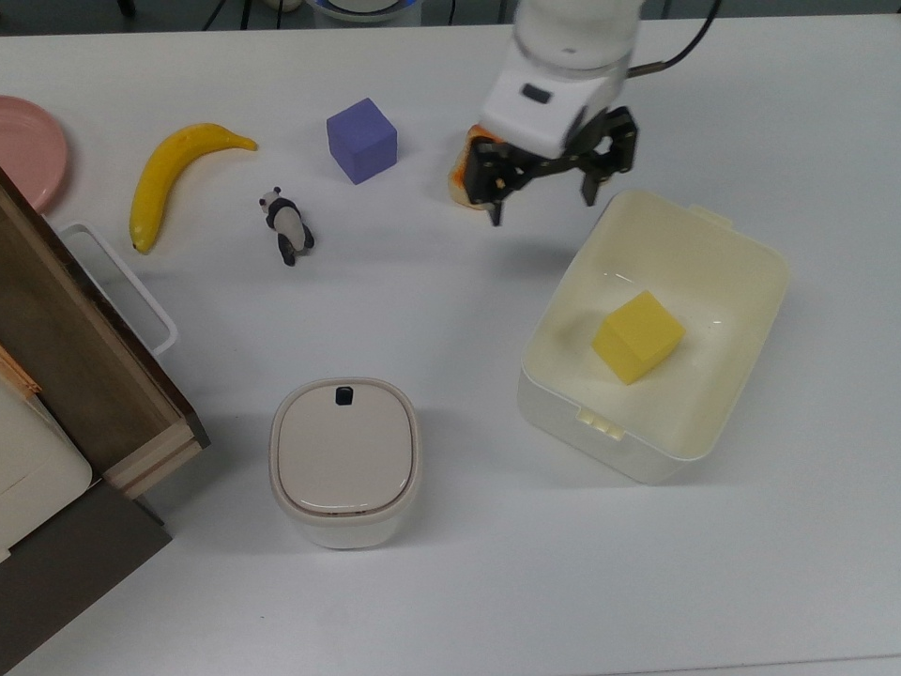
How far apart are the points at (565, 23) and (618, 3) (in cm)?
3.6
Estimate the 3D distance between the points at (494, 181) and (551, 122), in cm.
16.5
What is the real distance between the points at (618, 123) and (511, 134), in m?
0.156
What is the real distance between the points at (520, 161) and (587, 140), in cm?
6.6
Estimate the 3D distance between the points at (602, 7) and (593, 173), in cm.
22.3
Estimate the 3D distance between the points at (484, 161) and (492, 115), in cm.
9.9
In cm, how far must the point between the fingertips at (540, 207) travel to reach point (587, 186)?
4.8
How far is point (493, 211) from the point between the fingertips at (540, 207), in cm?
5.2
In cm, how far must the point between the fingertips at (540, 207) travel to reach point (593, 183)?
5.6
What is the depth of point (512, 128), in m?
0.585
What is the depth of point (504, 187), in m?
0.726
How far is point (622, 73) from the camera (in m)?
0.604
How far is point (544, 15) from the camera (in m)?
0.553
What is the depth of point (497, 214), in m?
0.761
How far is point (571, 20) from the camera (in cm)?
54.3
